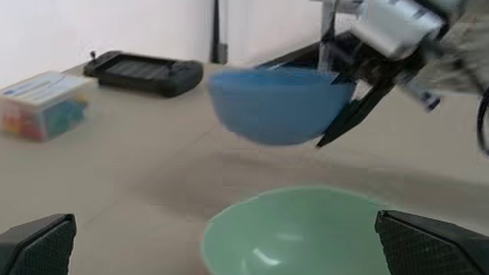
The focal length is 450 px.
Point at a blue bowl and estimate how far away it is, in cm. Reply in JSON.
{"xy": [301, 109], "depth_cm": 39.5}
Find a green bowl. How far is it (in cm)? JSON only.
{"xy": [293, 255], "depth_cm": 34.2}
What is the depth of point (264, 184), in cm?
46.6
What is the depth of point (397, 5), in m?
0.33
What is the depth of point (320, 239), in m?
0.33
